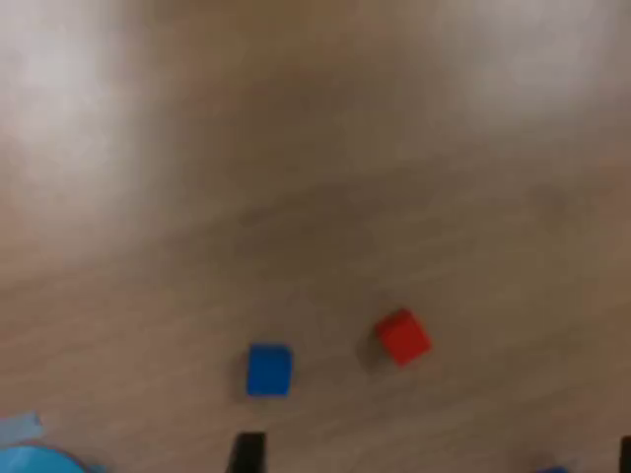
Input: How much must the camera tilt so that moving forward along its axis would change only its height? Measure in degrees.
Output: 8°
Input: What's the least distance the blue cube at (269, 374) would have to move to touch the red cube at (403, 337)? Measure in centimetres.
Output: 6 cm
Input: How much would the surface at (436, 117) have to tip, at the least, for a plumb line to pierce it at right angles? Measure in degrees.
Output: 0°
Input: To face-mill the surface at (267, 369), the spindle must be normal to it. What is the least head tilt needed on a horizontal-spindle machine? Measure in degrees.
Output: 83°
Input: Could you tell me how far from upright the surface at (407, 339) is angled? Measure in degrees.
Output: 84°
